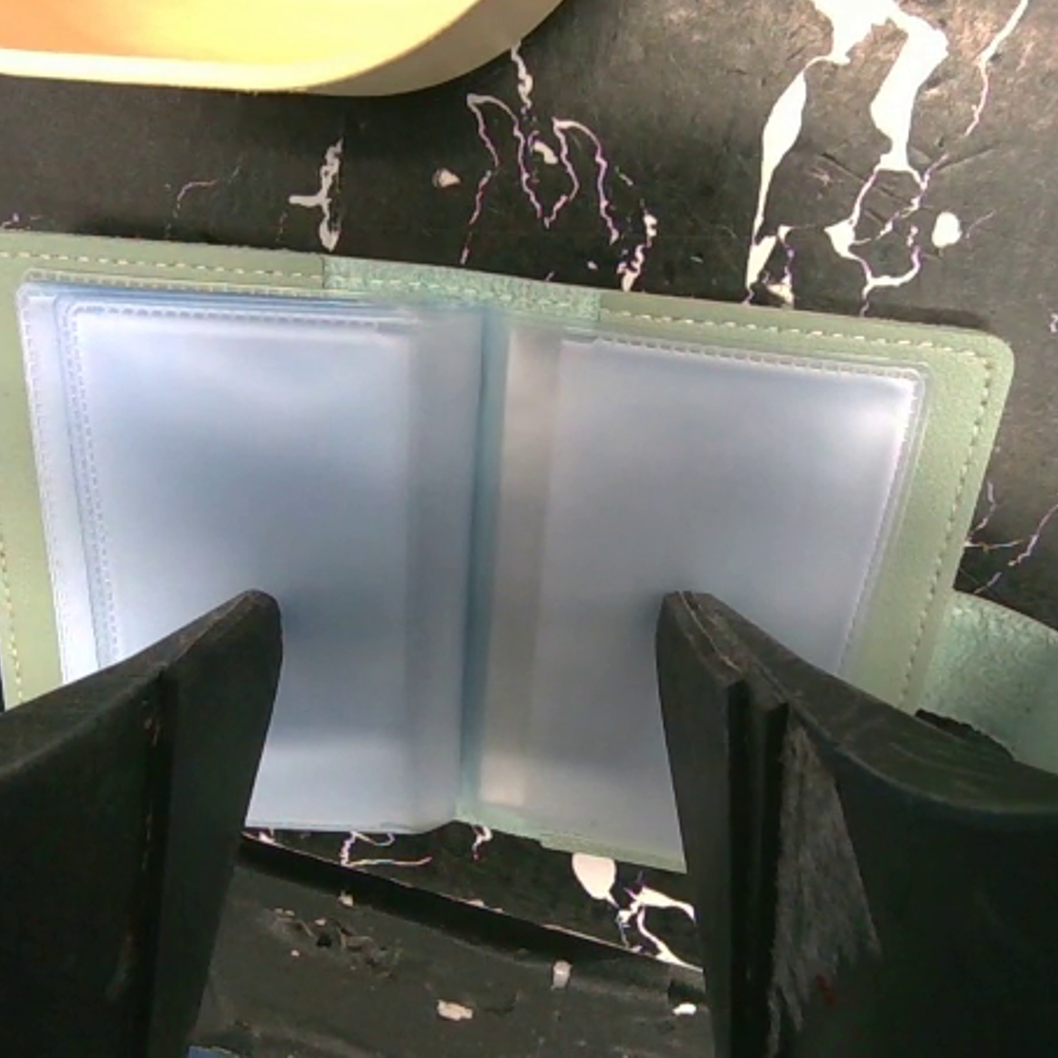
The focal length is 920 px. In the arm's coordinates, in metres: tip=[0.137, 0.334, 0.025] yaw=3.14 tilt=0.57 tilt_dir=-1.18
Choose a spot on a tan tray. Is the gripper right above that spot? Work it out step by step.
Tan tray: pixel (206, 12)
Where the gripper would land: (477, 593)
Error right in the image ≈ -0.040 m
Error up in the image ≈ 0.088 m
Image right, in the arm's axes = (cos(yaw), sin(yaw)) = (cos(3.14), sin(3.14)) = (-1.000, 0.002)
Image up, in the arm's axes = (-sin(yaw), cos(yaw)) = (-0.002, -1.000)
Move = error right × image right + error up × image up = -0.040 × (-1.000, 0.002) + 0.088 × (-0.002, -1.000) = (0.040, -0.088) m
New position = tip + move = (0.137, 0.334) + (0.040, -0.088) = (0.177, 0.246) m
Distance to move = √(0.040² + (-0.088)²) = 0.097 m
Lined up (within 0.02 m)? 0.097 ≥ 0.02, so no
